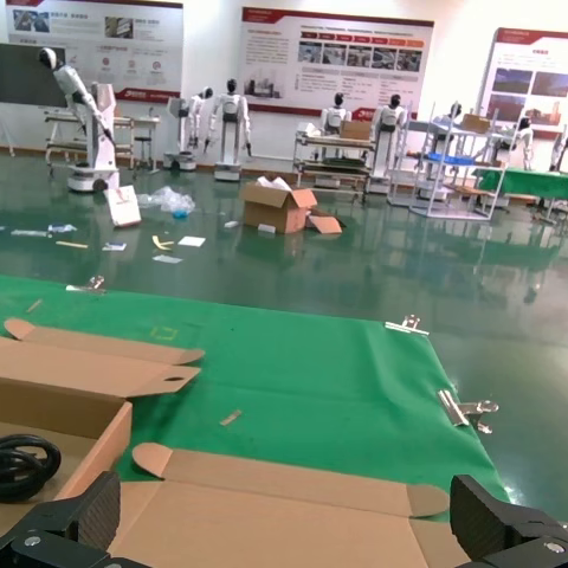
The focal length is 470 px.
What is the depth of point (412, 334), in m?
0.804
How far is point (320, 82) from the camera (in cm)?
673.3
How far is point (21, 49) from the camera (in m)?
6.683
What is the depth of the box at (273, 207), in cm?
477.5
